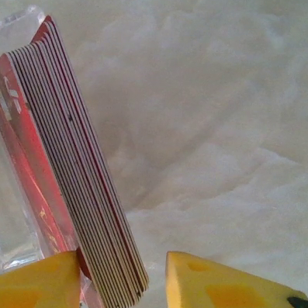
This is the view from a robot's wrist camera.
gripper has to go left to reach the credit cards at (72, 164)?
Yes
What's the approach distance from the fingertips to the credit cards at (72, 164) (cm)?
0.6 centimeters
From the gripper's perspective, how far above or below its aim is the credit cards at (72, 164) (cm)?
3.2 centimeters up
